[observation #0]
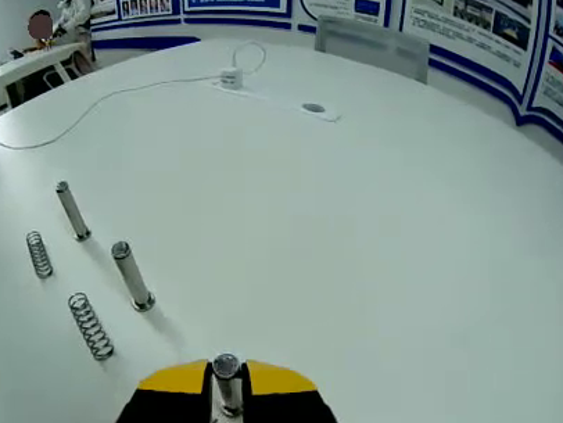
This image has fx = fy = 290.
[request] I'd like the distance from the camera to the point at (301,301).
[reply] 199 mm.
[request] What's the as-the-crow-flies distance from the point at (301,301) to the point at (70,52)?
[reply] 2354 mm.
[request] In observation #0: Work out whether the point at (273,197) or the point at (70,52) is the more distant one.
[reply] The point at (70,52).
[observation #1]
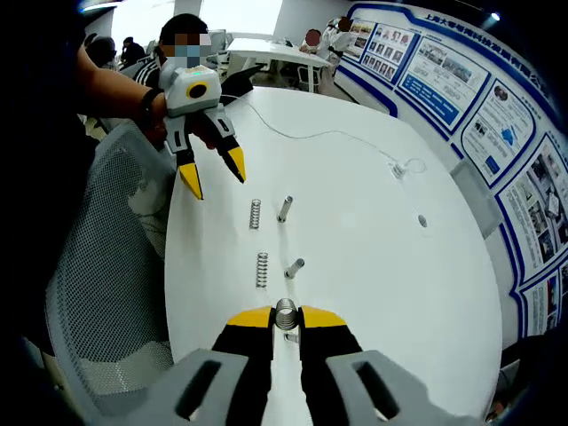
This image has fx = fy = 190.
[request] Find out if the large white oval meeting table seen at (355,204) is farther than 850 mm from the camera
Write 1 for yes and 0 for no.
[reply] 0
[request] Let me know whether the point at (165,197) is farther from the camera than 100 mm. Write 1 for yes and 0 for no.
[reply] 1
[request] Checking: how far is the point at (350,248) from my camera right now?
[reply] 324 mm.
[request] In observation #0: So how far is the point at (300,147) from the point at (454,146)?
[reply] 307 mm.
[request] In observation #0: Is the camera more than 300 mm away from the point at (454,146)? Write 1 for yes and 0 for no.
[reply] 1
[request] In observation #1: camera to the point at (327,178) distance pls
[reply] 406 mm.
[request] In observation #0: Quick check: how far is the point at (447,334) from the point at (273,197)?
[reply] 199 mm.
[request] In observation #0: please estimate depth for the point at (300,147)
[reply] 364 mm.
